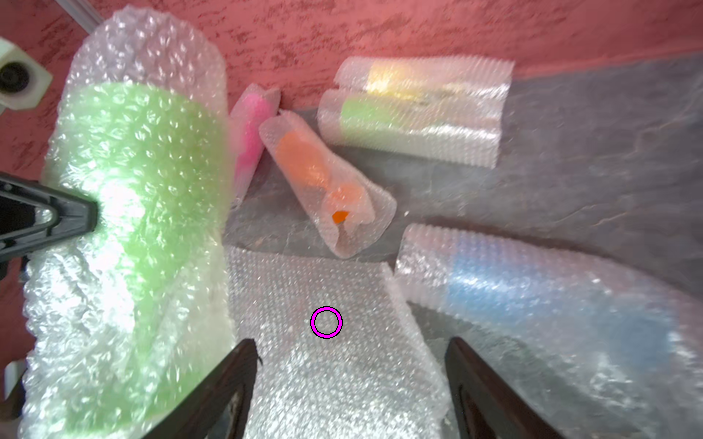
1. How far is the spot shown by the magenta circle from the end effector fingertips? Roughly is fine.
approx. 27 cm
